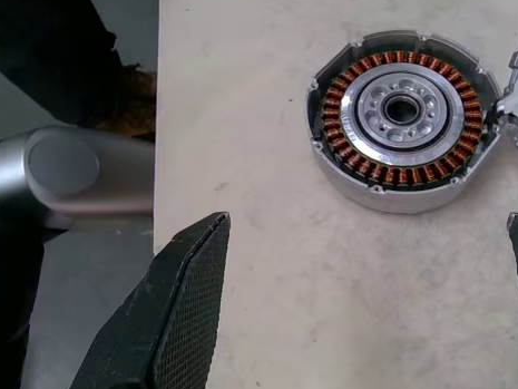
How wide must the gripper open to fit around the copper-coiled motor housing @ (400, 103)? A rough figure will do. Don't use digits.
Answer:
Eight centimetres.
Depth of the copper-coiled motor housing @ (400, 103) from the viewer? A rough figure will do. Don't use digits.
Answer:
Twenty-one centimetres.
